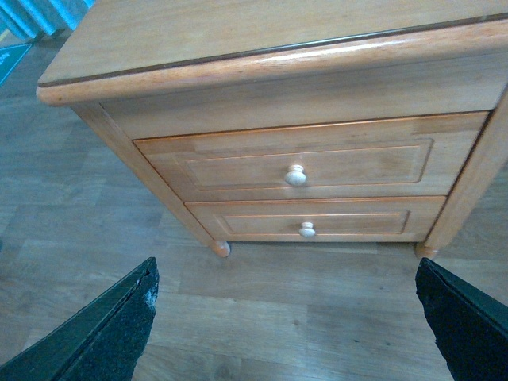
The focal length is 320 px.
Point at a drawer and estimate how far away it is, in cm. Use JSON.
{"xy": [402, 156], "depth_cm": 34.2}
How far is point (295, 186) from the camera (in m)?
0.418
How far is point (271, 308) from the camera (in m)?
0.623
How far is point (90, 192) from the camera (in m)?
0.915
